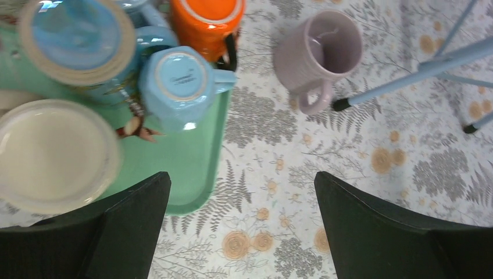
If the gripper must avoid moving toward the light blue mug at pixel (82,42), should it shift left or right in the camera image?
Right
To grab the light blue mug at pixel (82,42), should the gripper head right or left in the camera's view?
Left
